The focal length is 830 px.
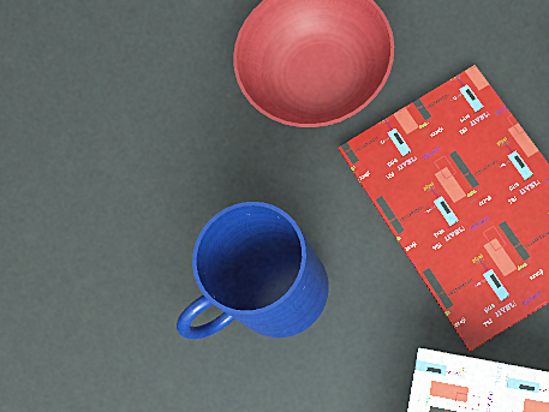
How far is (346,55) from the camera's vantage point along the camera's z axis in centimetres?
73.9

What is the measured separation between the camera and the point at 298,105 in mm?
734

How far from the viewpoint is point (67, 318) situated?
724mm

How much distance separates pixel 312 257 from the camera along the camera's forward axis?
612 mm

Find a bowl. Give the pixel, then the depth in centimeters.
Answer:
(314,54), 74.6 centimeters

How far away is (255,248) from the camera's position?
0.695 metres

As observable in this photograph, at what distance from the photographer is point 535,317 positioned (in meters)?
0.645

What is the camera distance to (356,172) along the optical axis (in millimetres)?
699

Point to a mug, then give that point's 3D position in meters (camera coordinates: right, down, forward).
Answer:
(255, 274), at (-0.016, 0.057, 0.697)

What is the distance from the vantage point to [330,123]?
68.1 centimetres

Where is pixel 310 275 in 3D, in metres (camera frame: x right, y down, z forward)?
(0.026, 0.050, 0.601)

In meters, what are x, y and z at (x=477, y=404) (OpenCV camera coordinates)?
(0.142, 0.139, 0.575)

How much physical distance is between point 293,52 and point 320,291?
23.0 cm

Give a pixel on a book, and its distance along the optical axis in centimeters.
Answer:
[476, 207], 67.0 centimeters
